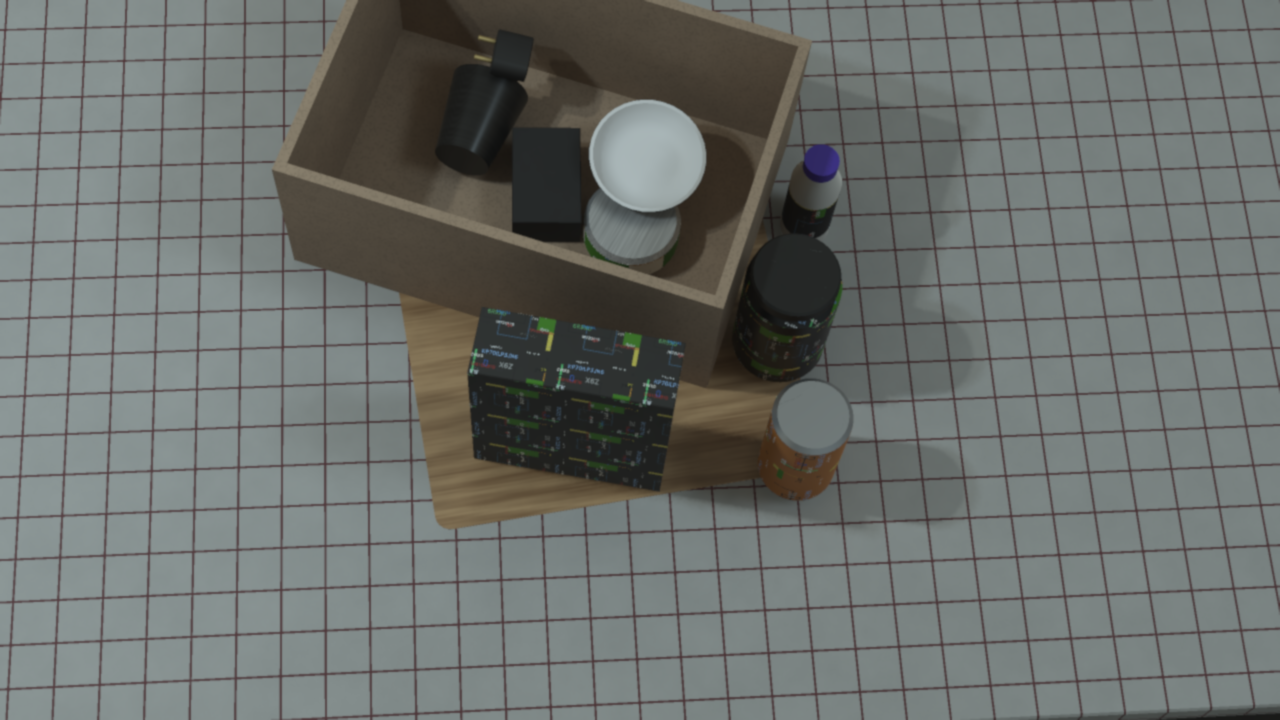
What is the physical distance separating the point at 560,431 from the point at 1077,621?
46.3cm

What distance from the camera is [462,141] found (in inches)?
70.78

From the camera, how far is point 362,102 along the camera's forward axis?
1845mm

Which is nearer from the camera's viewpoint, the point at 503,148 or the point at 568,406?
the point at 568,406

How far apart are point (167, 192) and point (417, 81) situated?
24.7 cm

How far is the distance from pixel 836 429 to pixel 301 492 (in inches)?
17.85

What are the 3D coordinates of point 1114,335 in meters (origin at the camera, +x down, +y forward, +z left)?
(-0.022, 1.827, -0.420)

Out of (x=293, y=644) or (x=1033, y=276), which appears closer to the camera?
(x=293, y=644)

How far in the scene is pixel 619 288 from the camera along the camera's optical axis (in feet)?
5.44

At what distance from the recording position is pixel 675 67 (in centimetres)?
181.9

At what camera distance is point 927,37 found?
1936mm

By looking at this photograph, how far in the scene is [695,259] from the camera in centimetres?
183.2

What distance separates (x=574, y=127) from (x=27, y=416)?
1.780ft

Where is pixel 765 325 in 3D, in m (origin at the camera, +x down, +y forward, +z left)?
(-0.028, 1.692, -0.103)

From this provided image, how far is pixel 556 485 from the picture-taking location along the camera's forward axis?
5.736 feet

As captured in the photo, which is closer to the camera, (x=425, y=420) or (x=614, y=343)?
(x=614, y=343)

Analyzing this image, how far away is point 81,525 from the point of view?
171.6 cm
